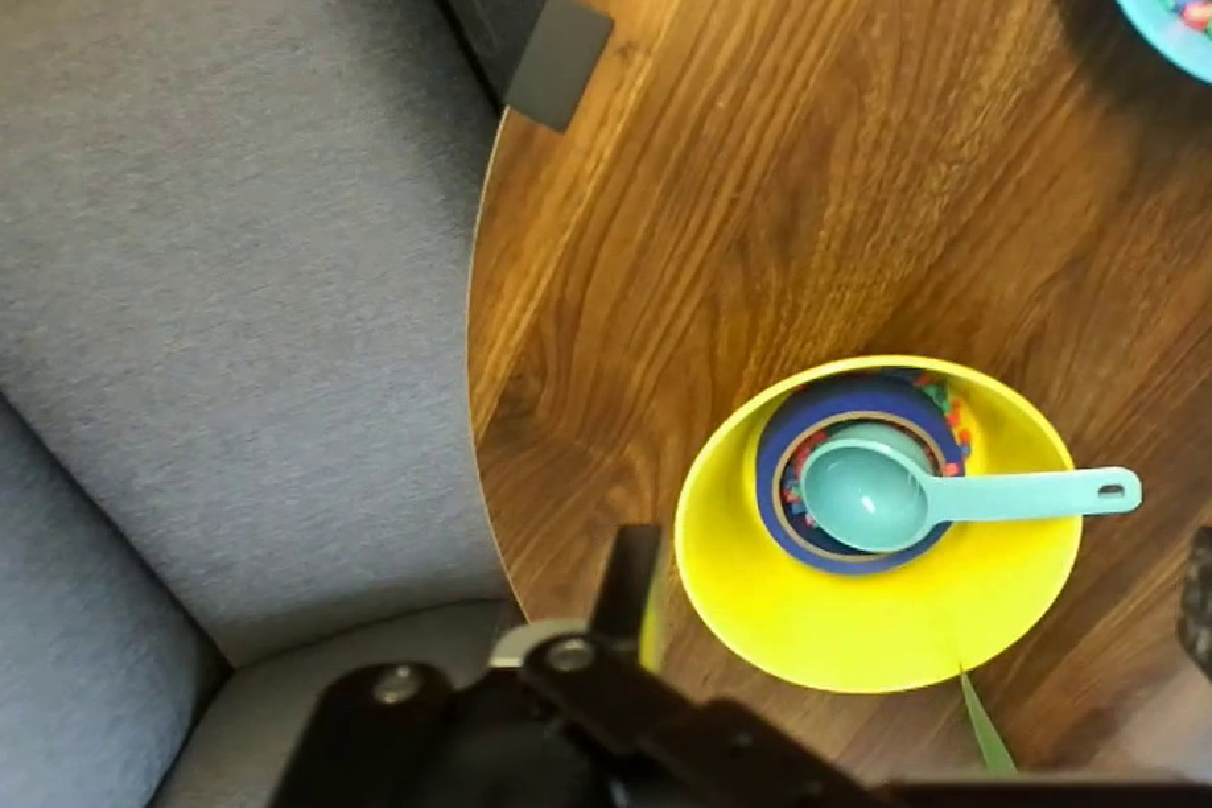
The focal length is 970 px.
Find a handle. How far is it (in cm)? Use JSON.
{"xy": [1099, 490], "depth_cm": 40.3}
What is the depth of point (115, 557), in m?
1.286
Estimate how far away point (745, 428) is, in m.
0.432
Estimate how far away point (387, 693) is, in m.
0.104
